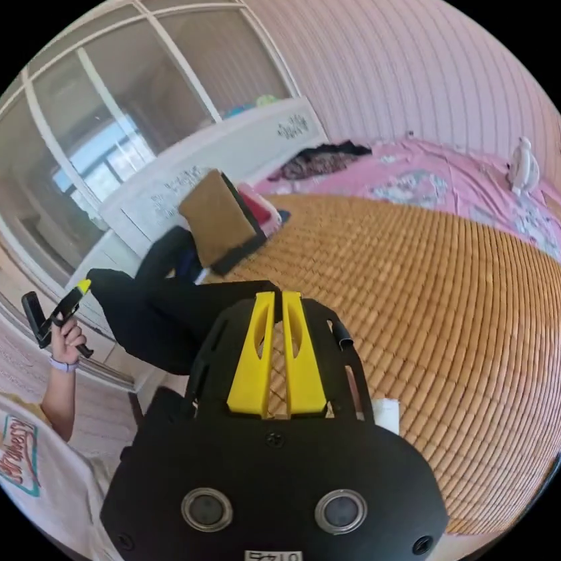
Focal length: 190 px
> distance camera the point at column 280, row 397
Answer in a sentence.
The distance from the camera to the point at column 280, row 397 is 32.5 cm.
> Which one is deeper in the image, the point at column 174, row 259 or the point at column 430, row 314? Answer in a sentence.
Given the point at column 430, row 314 and the point at column 174, row 259, the farther one from the lens is the point at column 174, row 259.
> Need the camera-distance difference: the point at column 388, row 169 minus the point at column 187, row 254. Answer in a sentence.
Depth-wise, the point at column 388, row 169 exceeds the point at column 187, row 254 by 11.9 cm.
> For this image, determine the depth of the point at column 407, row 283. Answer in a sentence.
The distance from the camera to the point at column 407, row 283 comes out to 39.2 cm.
